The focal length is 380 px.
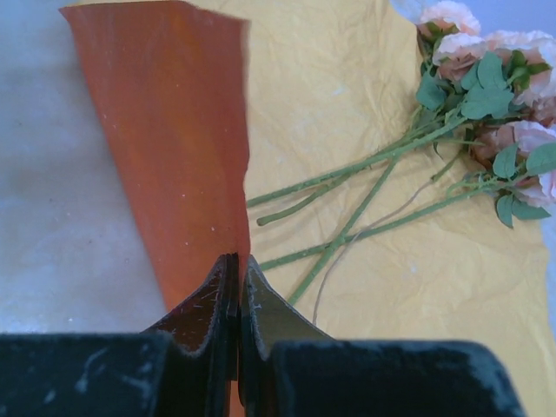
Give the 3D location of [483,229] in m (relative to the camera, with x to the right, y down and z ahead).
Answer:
(0.211, 0.022, 0.404)

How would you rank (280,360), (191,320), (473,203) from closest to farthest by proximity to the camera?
(280,360) < (191,320) < (473,203)

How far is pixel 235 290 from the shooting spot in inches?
4.11

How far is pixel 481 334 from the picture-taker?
343 mm

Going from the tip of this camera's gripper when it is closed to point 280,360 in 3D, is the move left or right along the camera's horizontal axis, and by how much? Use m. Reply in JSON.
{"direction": "right", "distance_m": 0.016}

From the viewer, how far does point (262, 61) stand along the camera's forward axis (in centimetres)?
32.3

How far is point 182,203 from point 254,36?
22.0 cm

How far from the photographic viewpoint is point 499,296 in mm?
379

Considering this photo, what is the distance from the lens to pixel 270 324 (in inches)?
3.15

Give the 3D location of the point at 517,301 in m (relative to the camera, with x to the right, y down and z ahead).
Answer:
(0.239, 0.094, 0.393)

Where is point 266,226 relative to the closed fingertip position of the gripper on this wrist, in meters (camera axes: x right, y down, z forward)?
(0.007, -0.009, 0.118)

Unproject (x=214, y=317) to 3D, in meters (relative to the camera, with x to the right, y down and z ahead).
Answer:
(-0.014, 0.024, 0.083)

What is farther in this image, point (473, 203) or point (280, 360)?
point (473, 203)

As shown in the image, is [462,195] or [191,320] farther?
[462,195]

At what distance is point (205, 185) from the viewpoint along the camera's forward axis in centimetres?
14.7

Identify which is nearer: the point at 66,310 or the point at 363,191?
the point at 66,310

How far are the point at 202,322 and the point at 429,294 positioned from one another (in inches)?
11.38

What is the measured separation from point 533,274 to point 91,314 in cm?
44.7

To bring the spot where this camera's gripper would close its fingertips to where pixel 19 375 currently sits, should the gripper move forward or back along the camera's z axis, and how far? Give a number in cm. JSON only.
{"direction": "back", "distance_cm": 11.9}

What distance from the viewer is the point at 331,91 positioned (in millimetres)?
351

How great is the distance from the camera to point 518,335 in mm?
373

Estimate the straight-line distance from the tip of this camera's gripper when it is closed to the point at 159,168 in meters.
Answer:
0.066

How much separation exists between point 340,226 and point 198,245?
0.535ft

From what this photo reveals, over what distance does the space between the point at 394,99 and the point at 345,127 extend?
10.3cm

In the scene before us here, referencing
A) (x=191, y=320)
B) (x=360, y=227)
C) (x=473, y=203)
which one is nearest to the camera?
(x=191, y=320)

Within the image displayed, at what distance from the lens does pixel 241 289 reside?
0.345 feet

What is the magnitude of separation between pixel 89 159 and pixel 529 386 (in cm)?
41.1
